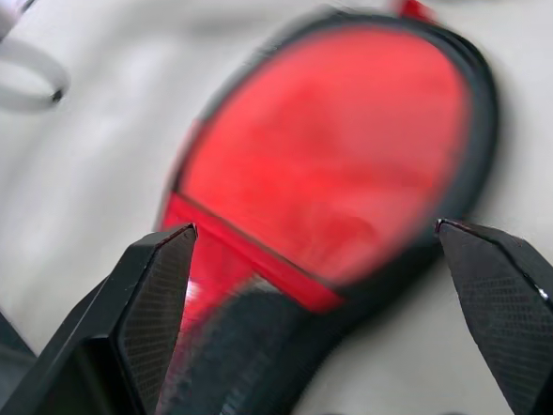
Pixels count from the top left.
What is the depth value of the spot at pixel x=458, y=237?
It's roughly 9.3 cm from the lens.
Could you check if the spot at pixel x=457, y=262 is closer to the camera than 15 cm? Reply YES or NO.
YES
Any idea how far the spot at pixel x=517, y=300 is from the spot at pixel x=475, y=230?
Best guess: 2.1 cm.
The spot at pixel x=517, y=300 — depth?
The spot at pixel x=517, y=300 sits about 6.9 cm away.
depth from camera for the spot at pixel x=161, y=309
Around 7.6 cm.
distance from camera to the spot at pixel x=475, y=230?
Depth: 8.6 cm.
